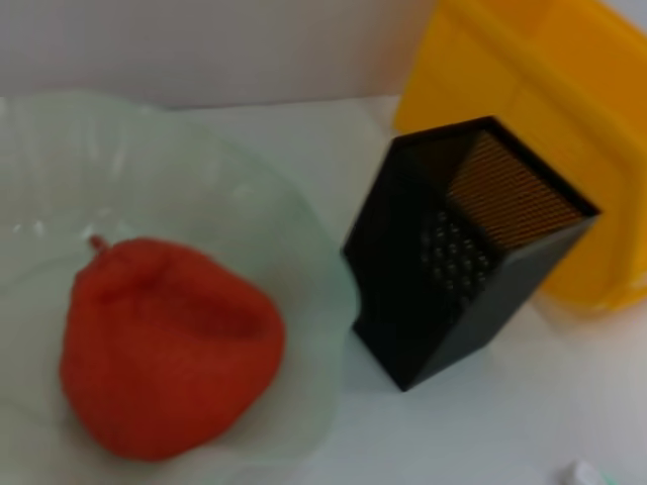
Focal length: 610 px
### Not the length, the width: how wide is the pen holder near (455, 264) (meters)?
0.124 m

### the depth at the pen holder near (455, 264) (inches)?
9.9 in

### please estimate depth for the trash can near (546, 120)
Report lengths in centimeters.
34.5 cm

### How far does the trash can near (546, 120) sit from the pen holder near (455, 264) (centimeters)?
13.9 cm

